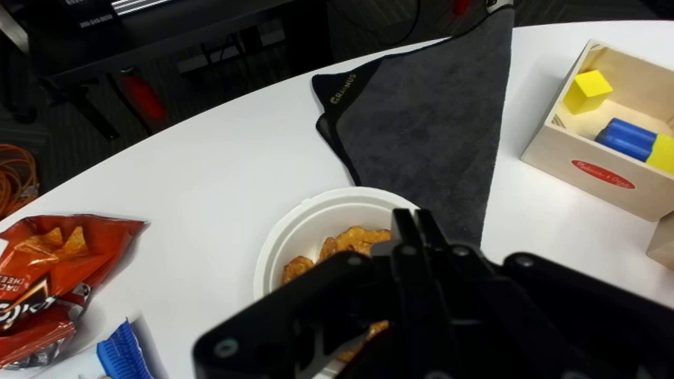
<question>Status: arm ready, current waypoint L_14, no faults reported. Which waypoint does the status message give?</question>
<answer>Waypoint L_14</answer>
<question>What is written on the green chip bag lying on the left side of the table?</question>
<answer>The chip bag on the left is red, not green, and the part of its lettering that shows includes the word "cheese".</answer>
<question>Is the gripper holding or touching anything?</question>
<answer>The gripper is over the white bowl of food, but it blocks the view, so I can't tell whether it is holding or touching anything.</answer>
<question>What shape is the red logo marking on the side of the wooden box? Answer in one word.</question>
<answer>Oval</answer>
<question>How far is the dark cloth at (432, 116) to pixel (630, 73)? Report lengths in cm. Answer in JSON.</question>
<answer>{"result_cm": 20.2}</answer>
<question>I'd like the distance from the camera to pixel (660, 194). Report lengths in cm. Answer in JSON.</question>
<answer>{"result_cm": 33.7}</answer>
